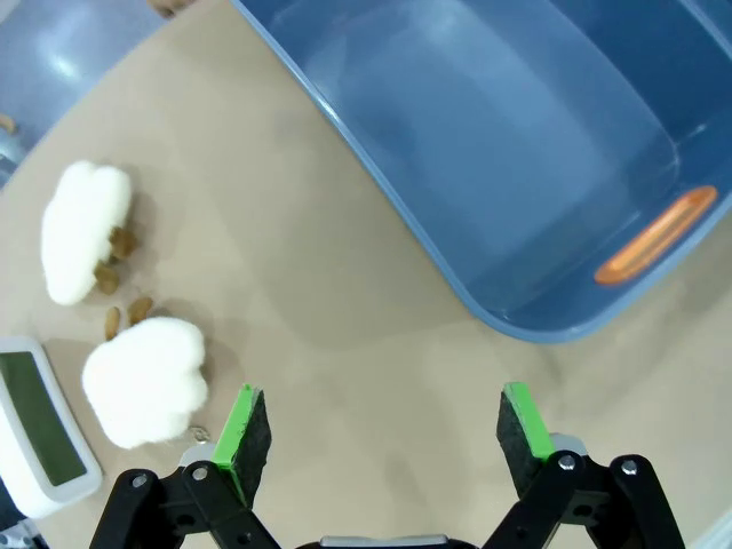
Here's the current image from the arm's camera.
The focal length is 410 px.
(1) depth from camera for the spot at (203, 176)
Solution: 0.259m
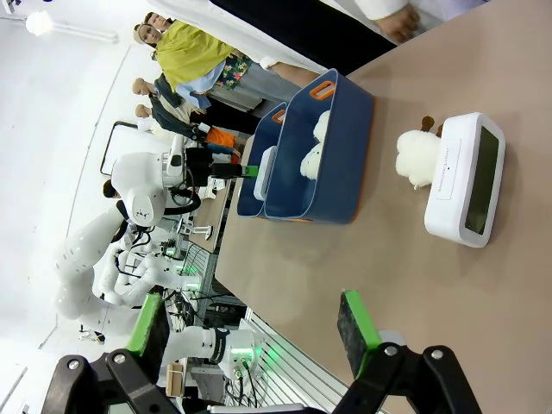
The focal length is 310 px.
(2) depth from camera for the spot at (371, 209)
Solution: 0.497m
